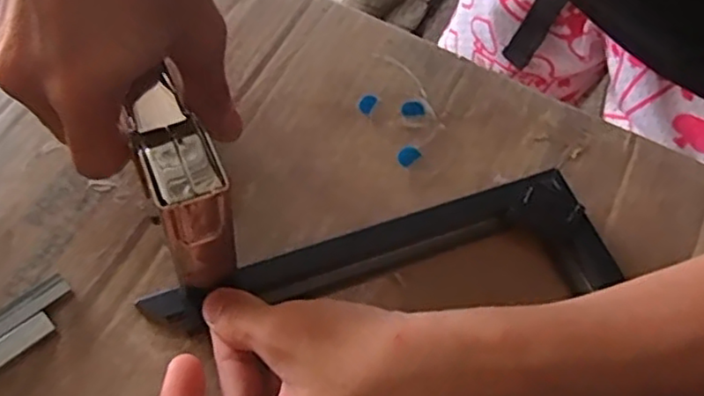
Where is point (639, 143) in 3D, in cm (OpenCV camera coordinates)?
(14.8, -2.9, 33.9)

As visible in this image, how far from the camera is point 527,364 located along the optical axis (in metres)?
0.198

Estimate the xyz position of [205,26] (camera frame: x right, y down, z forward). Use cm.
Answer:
(-5.5, -6.4, 23.8)

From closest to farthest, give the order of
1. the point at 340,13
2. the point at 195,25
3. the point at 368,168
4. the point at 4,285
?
the point at 195,25 → the point at 4,285 → the point at 368,168 → the point at 340,13

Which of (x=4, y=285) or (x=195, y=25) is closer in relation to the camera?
(x=195, y=25)

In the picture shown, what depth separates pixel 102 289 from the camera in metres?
0.279

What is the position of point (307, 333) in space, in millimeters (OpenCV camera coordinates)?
(-15, 44, 209)

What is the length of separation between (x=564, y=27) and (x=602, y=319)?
0.362m

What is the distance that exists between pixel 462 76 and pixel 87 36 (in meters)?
0.205

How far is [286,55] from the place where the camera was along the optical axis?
13.58 inches

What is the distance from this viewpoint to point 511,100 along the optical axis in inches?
13.63

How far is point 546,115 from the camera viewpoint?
0.344m

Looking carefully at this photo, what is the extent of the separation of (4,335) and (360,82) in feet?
0.679

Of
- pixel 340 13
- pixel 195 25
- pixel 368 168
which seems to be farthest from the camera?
pixel 340 13

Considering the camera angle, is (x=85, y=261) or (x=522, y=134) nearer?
(x=85, y=261)

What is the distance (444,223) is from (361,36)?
0.401ft

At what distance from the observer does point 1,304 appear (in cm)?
26.5

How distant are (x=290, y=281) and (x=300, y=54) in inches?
5.23

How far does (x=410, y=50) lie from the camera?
0.356 metres

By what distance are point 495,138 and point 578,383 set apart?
161 millimetres

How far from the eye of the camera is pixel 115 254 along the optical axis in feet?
0.937

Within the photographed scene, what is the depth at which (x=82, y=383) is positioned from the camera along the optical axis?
26.0 cm

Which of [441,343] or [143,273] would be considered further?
[143,273]
